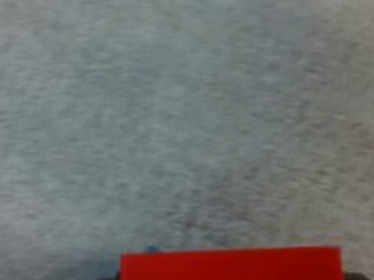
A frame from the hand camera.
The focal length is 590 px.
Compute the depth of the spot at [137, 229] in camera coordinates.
196 mm
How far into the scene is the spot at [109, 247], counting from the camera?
194 mm
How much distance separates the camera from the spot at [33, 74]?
209 mm
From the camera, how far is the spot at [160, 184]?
201 mm
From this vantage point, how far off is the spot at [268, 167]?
205 mm
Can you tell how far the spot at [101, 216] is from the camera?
197 mm
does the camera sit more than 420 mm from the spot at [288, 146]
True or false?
False
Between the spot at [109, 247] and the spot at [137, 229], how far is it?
10 mm
